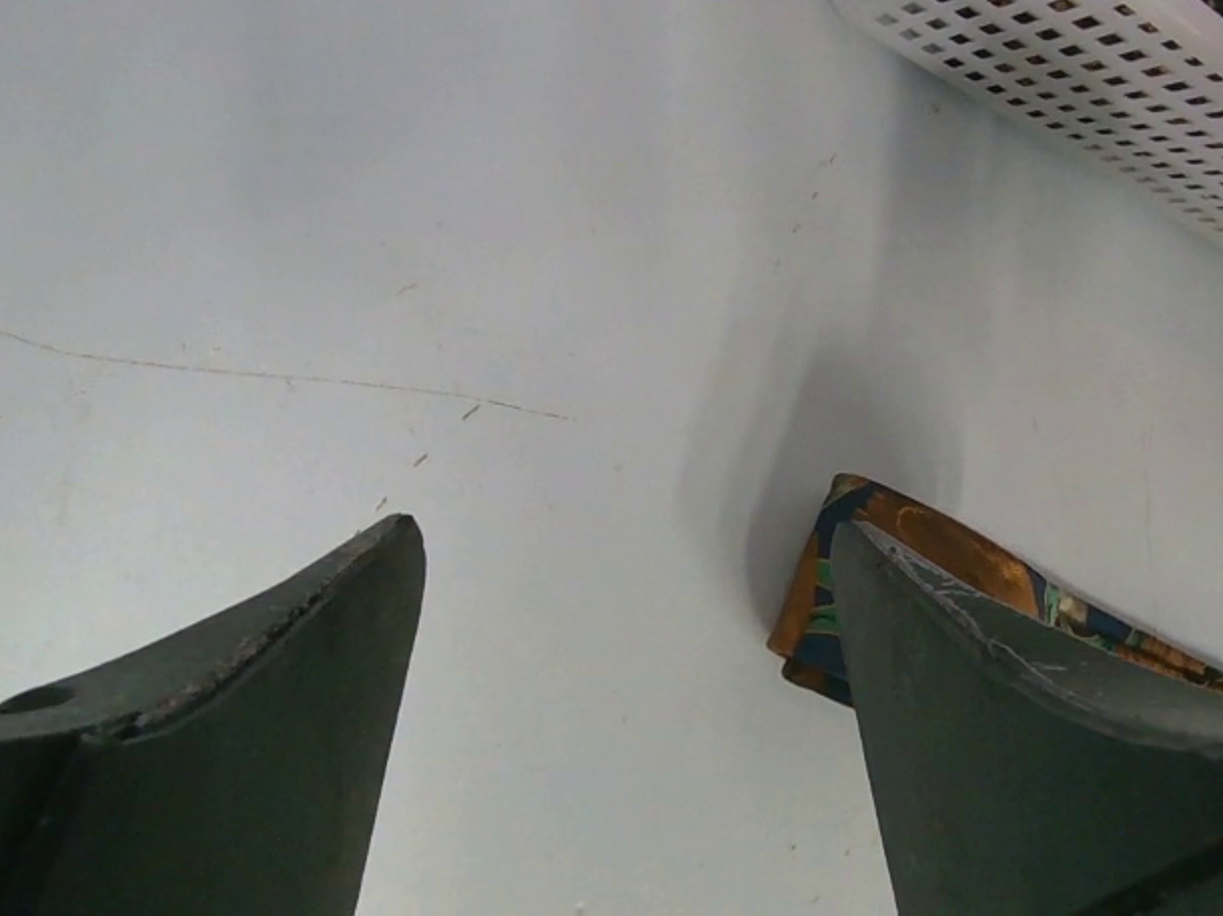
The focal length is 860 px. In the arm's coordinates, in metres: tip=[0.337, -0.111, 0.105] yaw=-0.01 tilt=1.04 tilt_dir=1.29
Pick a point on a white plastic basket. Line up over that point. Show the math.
White plastic basket: at (1067, 35)
Where the gripper would land: (471, 533)
Offset right in the picture ≈ 0.160 m
Offset up in the picture ≈ 0.149 m
Picture right, in the arm's axes = (cos(yaw), sin(yaw)) = (cos(-0.01), sin(-0.01)) = (1.000, -0.010)
Picture up, in the arm's axes = (-sin(yaw), cos(yaw)) = (0.010, 1.000)
Move = offset right · picture right + offset up · picture up = 0.160 · (1.000, -0.010) + 0.149 · (0.010, 1.000) = (0.161, 0.147) m
New position = tip + move = (0.337, -0.111) + (0.161, 0.147) = (0.498, 0.036) m
Distance to move = √(0.161² + 0.147²) = 0.218 m
Lined up to begin with (within 0.02 m)? 0.218 ≥ 0.02, so no
